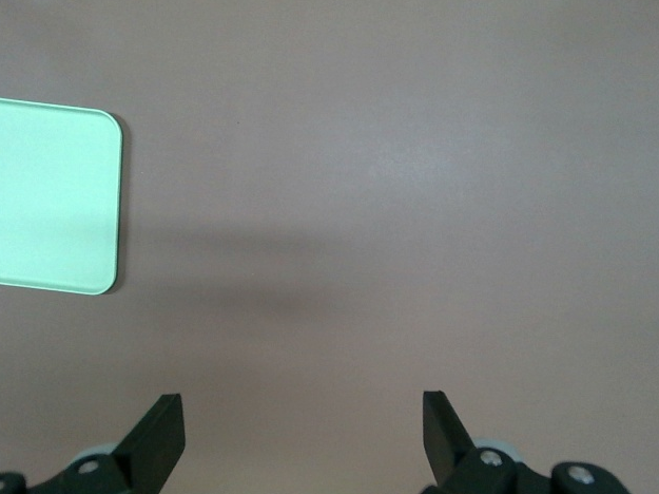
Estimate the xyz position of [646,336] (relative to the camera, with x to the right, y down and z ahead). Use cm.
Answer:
(47.2, 13.3, 59.9)

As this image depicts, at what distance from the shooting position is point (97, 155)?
57.8cm

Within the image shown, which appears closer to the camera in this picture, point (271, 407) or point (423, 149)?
point (423, 149)

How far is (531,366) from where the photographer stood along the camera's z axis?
24.00 inches

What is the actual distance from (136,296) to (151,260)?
0.061m

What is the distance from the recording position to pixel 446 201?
0.579m

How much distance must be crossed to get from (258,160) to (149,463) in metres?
0.497

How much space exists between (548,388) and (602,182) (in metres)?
0.315

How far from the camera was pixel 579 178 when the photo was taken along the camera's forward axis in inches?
22.46

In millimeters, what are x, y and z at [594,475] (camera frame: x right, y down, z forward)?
(61, 52, 92)

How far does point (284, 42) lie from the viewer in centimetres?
55.6

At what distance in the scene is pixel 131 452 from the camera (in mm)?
113

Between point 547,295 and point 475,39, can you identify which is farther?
point 547,295

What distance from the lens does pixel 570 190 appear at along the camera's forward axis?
0.573 m

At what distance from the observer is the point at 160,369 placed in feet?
2.049

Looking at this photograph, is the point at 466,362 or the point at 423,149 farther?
the point at 466,362

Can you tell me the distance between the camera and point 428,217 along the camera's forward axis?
0.583 metres

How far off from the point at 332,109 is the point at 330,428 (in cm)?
47.6

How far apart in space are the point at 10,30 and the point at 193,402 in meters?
0.590

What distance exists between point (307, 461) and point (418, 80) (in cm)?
59.4

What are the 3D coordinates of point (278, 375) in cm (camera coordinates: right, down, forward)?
(-7.7, 19.6, 62.1)
